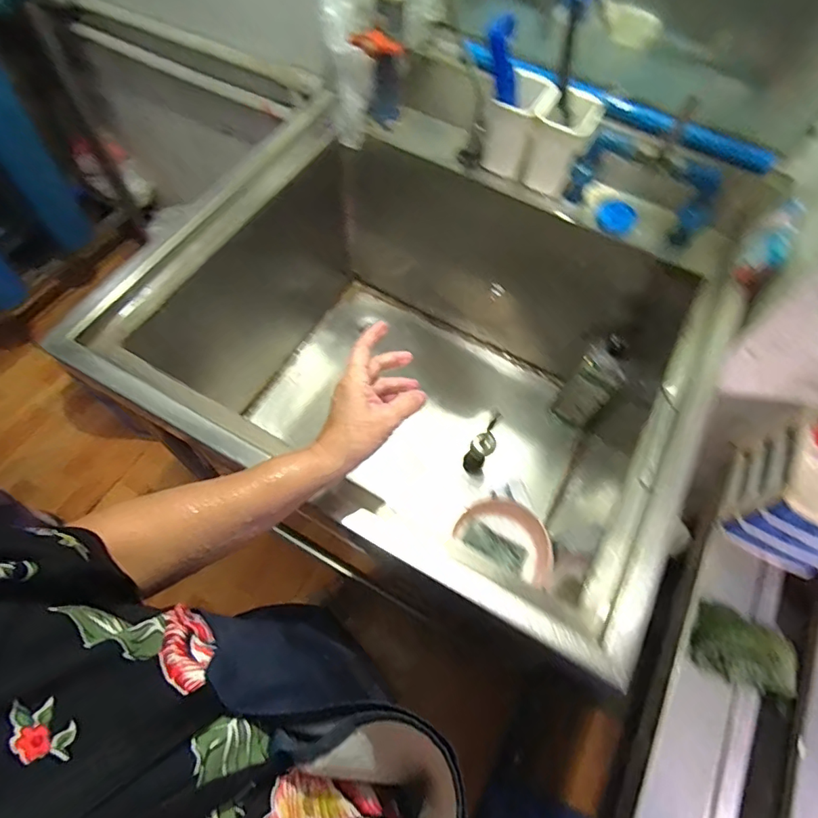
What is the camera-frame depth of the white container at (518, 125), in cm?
75.4
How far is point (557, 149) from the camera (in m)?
0.70
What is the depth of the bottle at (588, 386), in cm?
91.0
